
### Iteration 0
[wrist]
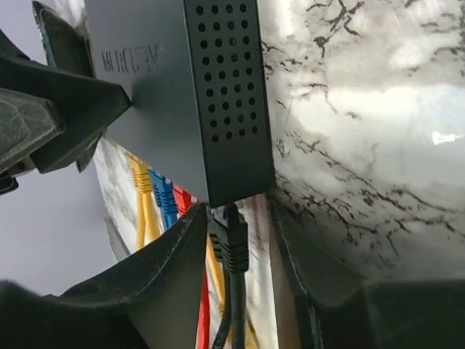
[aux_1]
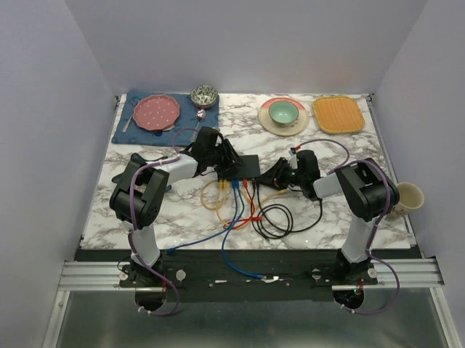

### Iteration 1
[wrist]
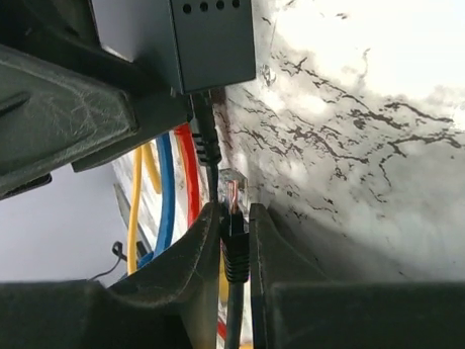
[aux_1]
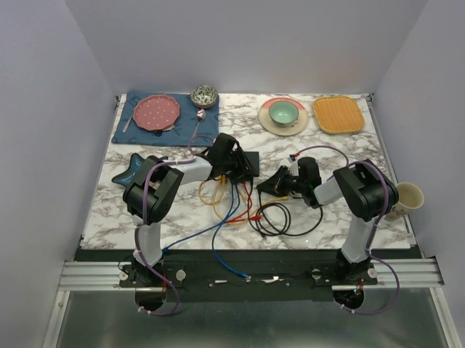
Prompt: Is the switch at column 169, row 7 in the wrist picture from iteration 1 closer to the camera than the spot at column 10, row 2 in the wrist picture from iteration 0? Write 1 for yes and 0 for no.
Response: 1

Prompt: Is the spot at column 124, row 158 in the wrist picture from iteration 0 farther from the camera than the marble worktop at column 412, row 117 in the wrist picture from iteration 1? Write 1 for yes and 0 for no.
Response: 1

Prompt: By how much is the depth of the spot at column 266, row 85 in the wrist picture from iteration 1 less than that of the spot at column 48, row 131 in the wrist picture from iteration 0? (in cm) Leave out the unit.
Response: 3.4

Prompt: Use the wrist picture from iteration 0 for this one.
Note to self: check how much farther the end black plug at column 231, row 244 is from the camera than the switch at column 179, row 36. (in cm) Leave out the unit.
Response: 3.1

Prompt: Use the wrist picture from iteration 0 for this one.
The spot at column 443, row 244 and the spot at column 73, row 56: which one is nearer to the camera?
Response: spot at column 443, row 244

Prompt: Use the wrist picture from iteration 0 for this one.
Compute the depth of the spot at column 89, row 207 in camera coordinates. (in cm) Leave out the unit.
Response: 77.1

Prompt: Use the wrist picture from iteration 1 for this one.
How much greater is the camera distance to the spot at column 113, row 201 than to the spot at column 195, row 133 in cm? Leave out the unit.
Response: 65.2

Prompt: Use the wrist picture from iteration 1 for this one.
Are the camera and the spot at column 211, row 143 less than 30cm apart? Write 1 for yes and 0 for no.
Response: 1

